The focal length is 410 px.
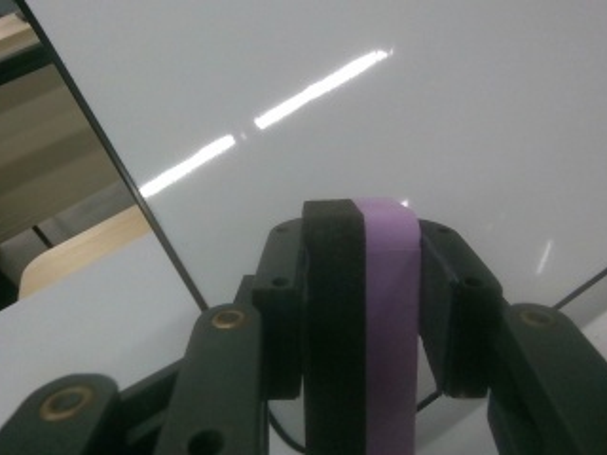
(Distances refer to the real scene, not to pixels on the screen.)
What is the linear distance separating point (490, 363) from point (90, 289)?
342mm

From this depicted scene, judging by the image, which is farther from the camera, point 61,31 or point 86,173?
point 86,173

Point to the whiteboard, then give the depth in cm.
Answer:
(488, 105), 19.2 cm

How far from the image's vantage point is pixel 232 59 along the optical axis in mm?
177

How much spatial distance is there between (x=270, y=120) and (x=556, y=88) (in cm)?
14.3

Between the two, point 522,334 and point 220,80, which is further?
point 220,80

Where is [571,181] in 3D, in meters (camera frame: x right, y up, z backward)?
(0.133, 0.023, -0.197)

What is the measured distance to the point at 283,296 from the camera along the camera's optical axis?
0.245 feet

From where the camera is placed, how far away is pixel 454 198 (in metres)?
0.19

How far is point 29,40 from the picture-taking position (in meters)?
1.11

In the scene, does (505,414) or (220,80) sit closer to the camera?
(505,414)

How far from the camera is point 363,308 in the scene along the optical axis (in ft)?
0.30

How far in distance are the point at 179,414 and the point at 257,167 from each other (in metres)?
0.14

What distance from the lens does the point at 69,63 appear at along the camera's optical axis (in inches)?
6.63

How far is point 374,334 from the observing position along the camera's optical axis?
3.73 inches

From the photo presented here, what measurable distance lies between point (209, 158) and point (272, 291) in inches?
4.44

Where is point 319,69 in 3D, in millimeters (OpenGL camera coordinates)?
(7, 71, -182)

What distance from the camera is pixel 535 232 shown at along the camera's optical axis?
193 mm

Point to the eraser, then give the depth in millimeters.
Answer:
(386, 313), 95 millimeters
